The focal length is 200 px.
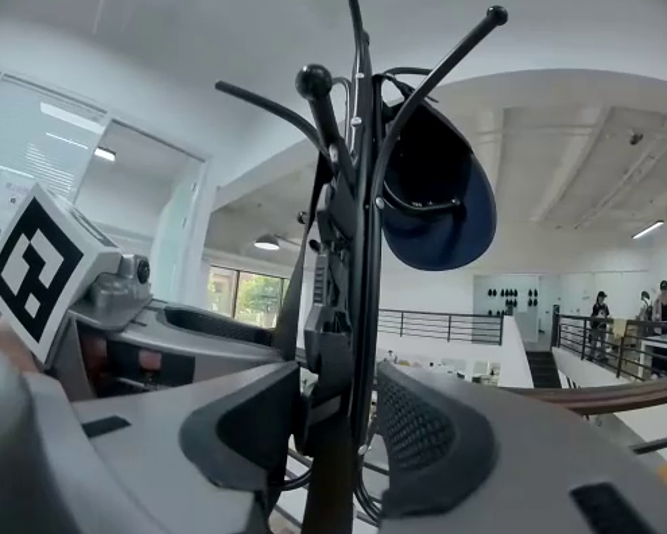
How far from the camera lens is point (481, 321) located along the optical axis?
16.002 feet

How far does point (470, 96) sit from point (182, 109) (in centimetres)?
203.0

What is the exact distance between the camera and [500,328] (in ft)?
14.848

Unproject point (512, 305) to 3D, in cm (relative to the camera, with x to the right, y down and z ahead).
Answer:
(510.8, 109.4, 462.8)

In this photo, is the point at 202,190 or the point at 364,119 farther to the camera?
the point at 202,190

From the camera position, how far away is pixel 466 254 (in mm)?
222

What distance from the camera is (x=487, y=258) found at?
4.344m

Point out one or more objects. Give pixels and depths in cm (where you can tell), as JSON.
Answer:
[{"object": "bag", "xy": [443, 190], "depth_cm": 23.5}, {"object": "strap", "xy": [333, 371]}]

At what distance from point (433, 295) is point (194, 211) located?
5.782 meters

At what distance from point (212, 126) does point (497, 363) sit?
7383 mm

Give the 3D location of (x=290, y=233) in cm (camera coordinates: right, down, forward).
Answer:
(-97.7, -74.9, 452.3)

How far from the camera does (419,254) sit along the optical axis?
0.247 metres

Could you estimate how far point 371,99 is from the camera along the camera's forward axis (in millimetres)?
215

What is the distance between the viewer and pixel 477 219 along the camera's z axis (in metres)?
0.209

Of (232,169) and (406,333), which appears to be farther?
(406,333)

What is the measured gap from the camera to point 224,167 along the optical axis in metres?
1.586

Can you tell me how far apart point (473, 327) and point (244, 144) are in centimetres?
644.4

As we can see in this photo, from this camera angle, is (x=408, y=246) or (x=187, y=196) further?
(x=187, y=196)
